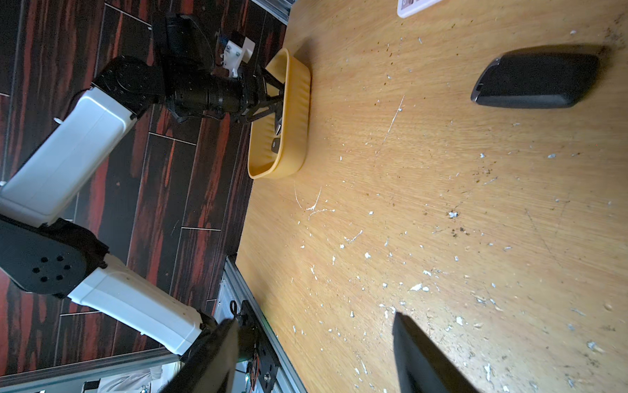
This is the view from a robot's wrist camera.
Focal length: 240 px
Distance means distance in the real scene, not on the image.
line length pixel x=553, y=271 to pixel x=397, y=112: 21 cm.
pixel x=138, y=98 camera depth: 33 cm.
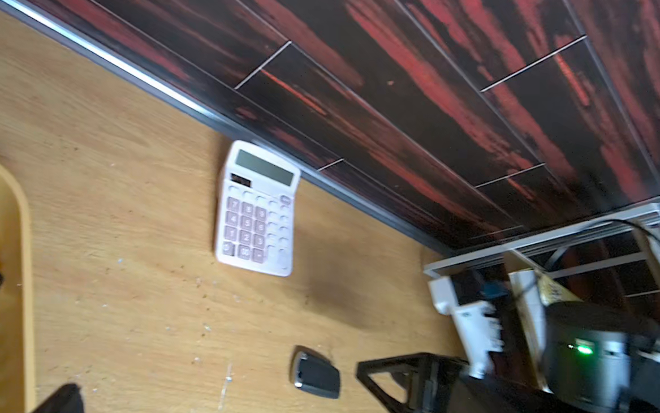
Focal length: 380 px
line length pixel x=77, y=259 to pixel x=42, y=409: 29 cm.
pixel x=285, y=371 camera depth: 47 cm.
